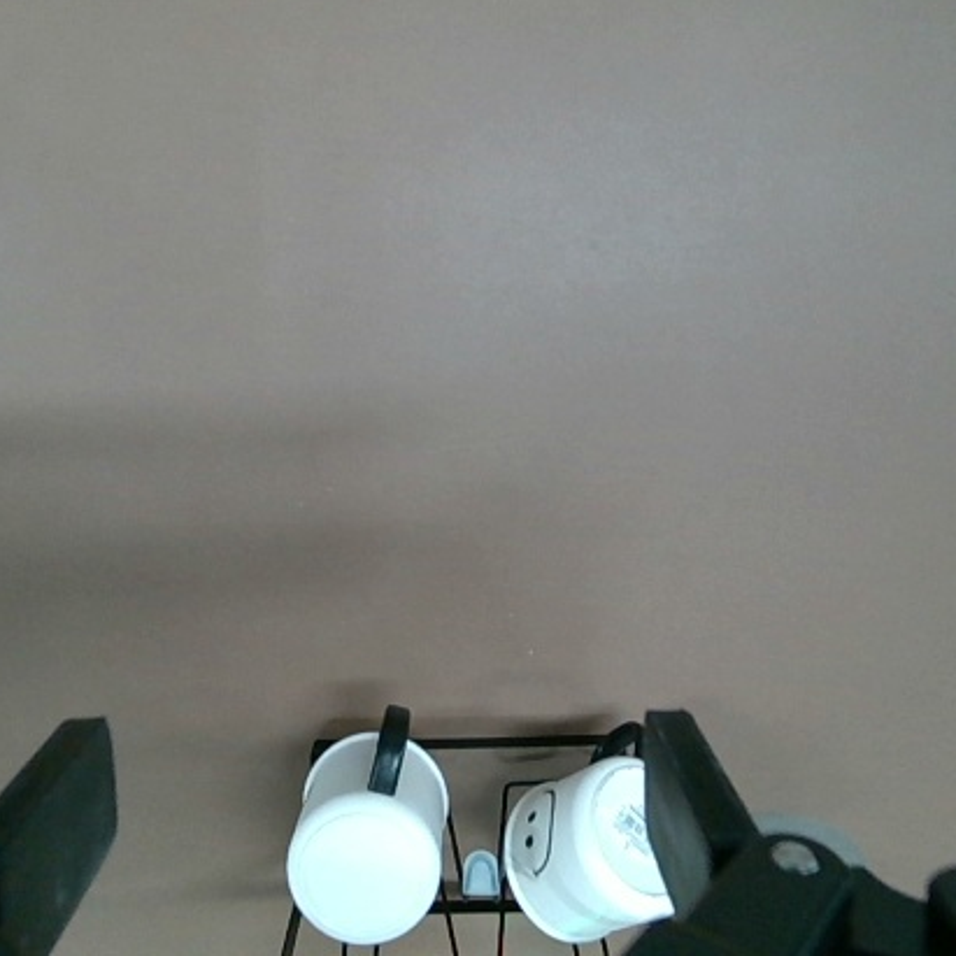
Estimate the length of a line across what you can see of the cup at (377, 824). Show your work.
Actual size ≈ 8.2 cm
Opposite edges: (300, 817), (442, 831)
Size in the image = √((442 − 300)² + (831 − 817)²) = 143 px
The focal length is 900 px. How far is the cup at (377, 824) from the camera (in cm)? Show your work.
Depth = focal length × actual size / size in the image = 900 × 8.2 / 143 = 51.6 cm
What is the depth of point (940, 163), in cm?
59.6
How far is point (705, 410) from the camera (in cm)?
61.8
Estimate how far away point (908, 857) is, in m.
0.661
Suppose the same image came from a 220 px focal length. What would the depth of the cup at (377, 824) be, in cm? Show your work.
Depth = focal length × actual size / size in the image = 220 × 8.2 / 143 = 12.6 cm
